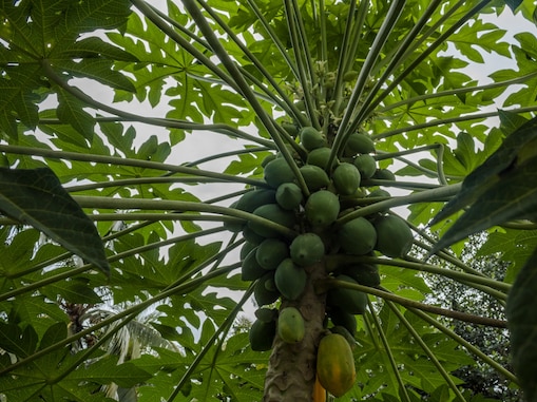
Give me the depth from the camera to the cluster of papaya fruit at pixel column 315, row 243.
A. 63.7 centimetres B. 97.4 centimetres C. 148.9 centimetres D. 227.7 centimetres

D

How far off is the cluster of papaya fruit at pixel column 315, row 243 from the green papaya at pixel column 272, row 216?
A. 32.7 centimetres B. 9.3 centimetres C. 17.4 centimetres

C

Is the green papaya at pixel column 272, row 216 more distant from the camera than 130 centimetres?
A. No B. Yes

B

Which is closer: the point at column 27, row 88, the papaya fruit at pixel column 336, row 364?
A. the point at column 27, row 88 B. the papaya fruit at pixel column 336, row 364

B

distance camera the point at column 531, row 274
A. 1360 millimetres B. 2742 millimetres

A

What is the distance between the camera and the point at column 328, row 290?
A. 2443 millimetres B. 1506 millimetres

A

